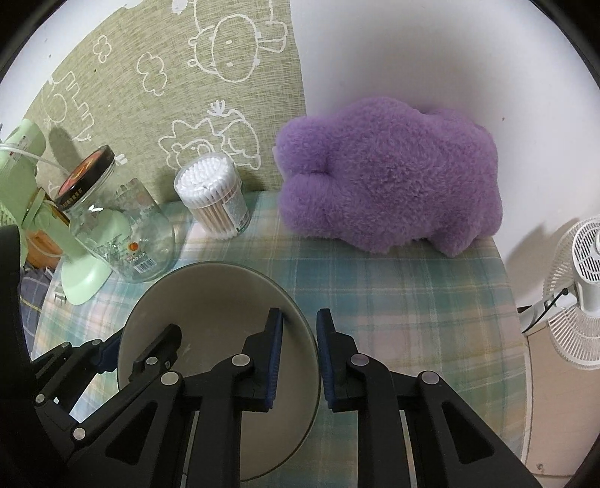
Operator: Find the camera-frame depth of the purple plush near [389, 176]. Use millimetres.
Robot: 148
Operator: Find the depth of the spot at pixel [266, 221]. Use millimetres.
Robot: 239
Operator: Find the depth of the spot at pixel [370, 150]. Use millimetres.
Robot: 148
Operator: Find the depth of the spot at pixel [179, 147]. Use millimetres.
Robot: 222
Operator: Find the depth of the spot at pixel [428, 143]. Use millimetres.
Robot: 133
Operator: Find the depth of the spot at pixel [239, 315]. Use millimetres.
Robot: 134
